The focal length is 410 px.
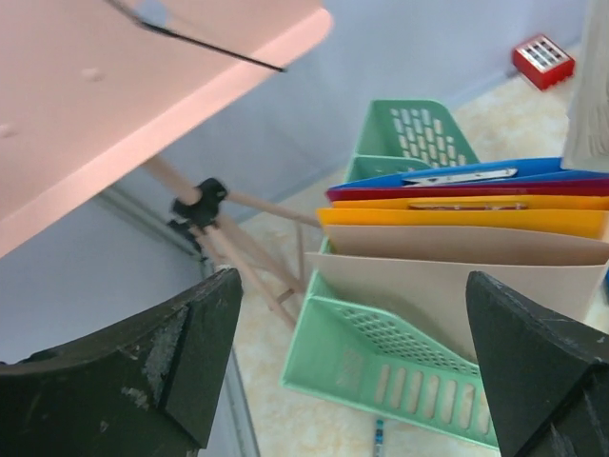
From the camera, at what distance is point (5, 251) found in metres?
0.308

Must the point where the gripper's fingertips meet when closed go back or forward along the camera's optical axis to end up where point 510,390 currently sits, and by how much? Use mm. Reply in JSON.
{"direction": "back", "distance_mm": 47}

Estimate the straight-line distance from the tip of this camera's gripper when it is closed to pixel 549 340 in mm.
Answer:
76

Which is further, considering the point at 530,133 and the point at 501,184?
the point at 530,133

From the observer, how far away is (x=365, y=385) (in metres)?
0.574

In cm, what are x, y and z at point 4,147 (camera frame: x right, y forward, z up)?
(-19.3, 28.6, 5.3)

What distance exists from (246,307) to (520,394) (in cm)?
66.2

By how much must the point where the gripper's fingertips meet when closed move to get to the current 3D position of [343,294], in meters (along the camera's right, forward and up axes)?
(0.024, 0.271, -0.048)

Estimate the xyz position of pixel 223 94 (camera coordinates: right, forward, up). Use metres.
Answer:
(-0.059, 0.310, 0.098)

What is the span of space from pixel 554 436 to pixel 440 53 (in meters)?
0.732

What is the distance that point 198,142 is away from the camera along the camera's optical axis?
27.63 inches

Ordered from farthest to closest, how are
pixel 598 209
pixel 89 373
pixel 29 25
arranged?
pixel 598 209, pixel 29 25, pixel 89 373

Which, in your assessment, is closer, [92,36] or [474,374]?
[92,36]

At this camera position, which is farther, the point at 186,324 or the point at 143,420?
the point at 186,324

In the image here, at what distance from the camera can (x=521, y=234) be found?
300 mm

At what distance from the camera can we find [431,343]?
0.416 meters

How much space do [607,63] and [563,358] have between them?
0.142 m

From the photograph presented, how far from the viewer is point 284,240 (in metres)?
0.769

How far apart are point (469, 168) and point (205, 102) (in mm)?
216

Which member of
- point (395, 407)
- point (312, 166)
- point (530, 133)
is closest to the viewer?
point (395, 407)

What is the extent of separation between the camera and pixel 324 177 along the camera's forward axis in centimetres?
80.7

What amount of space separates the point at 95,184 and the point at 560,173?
1.139 feet

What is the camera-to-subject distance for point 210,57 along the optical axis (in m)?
0.304

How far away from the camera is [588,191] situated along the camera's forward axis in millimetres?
285

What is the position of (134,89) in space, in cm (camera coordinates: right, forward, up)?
(-11.6, 29.6, 9.6)

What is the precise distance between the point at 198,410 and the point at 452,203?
0.887 ft

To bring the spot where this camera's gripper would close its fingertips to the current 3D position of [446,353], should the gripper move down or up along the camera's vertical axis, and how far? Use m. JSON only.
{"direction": "down", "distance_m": 0.120}
